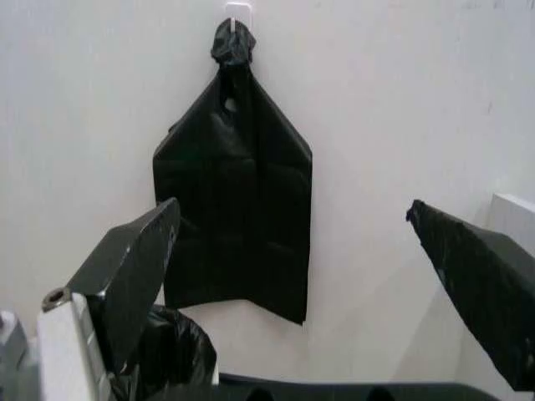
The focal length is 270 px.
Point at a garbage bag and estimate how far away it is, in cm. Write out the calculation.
Pixel: (235, 162)
Edges: (153, 167), (311, 173)
Span in pixels = √((311 − 153)² + (173 − 167)²) = 158 px
True span ≈ 28.9 cm
Distance from the camera = focal length × true span ÷ span in pixels = 270 × 28.9 ÷ 158 = 49.4 cm
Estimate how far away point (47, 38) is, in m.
0.529
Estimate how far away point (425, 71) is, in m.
0.459
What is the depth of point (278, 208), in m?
0.502
